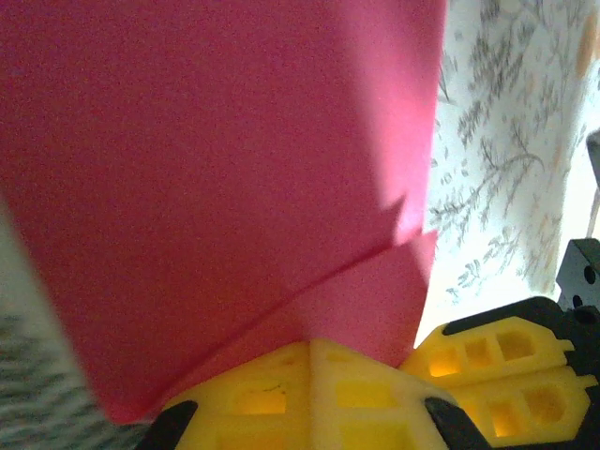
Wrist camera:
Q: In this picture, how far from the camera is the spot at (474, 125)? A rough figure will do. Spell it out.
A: Thirteen centimetres.
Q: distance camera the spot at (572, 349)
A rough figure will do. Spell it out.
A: Eleven centimetres.
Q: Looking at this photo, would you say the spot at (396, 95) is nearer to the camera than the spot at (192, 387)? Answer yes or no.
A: No.
